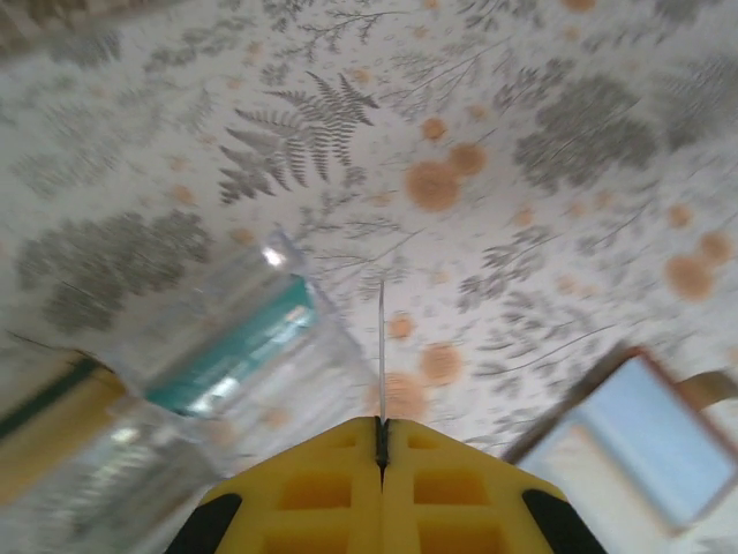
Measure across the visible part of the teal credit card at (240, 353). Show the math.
Real size ≈ 8.9 cm
Endpoints: (171, 410), (311, 297)
Apparent size = √((311 - 171)² + (410 - 297)²) = 180 px
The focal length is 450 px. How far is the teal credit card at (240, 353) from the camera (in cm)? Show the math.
Distance from the camera = focal length · real size / apparent size = 450 · 8.9 / 180 = 22.2 cm
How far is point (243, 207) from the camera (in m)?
0.34
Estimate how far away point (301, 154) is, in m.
0.36
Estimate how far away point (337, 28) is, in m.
0.41
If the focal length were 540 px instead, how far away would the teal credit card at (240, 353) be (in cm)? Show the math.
Distance from the camera = focal length · real size / apparent size = 540 · 8.9 / 180 = 26.7 cm
